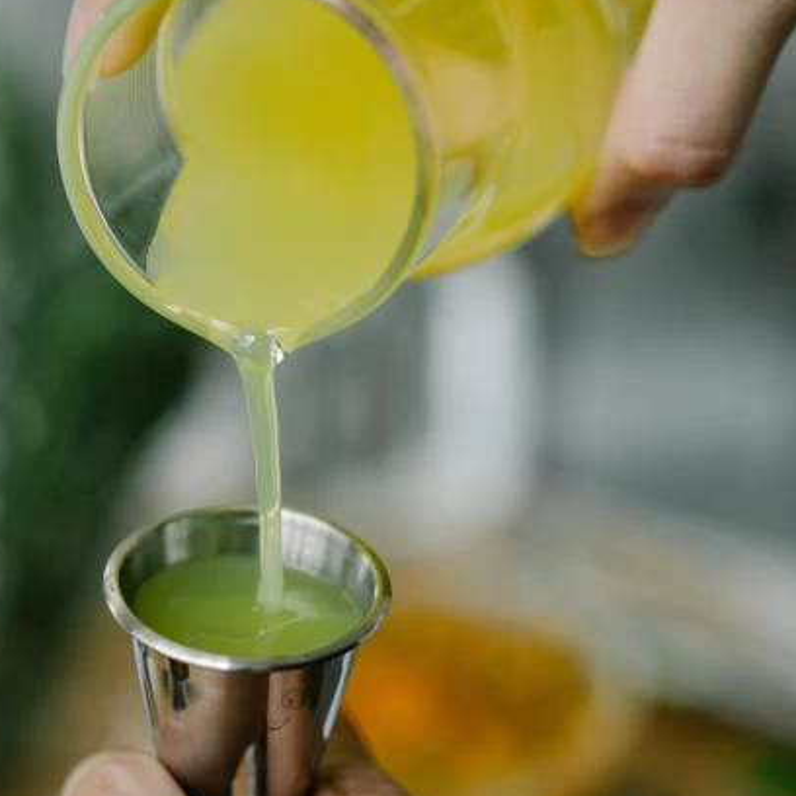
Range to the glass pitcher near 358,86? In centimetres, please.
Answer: I'd say 38.7 centimetres.
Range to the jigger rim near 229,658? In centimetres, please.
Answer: I'd say 35.3 centimetres.
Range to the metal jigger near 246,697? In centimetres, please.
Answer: I'd say 35.9 centimetres.
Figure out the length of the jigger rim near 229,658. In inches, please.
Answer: It's about 1.6 inches long.
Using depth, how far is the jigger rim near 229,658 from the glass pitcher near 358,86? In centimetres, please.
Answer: My estimate is 9.2 centimetres.
